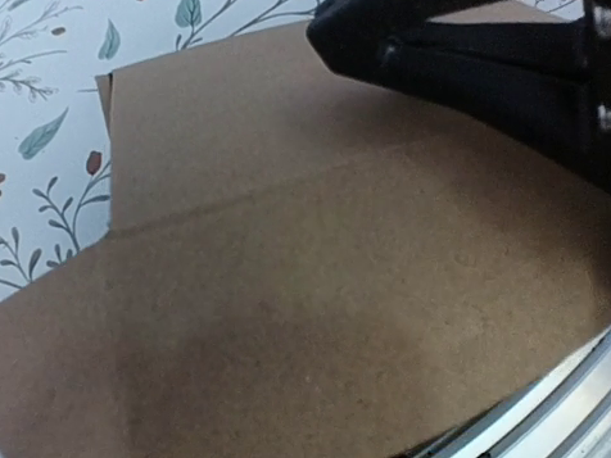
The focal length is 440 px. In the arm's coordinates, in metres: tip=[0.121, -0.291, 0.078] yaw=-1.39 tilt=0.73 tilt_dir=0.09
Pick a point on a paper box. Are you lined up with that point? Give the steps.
Paper box: pixel (309, 282)
Spot straight below the gripper: (269, 426)
Error right in the image ≈ 0.002 m
Error up in the image ≈ 0.030 m
Image right, in the arm's axes = (cos(yaw), sin(yaw)) = (cos(-1.39), sin(-1.39)) = (0.180, -0.984)
Image up, in the arm's axes = (-sin(yaw), cos(yaw)) = (0.984, 0.180)
Move = error right · image right + error up · image up = 0.002 · (0.180, -0.984) + 0.030 · (0.984, 0.180) = (0.030, 0.003) m
New position = tip + move = (0.121, -0.291) + (0.030, 0.003) = (0.151, -0.288) m
Length of the move = √(0.030² + 0.003²) = 0.030 m
Lined up (within 0.02 m)? 0.030 ≥ 0.02, so no
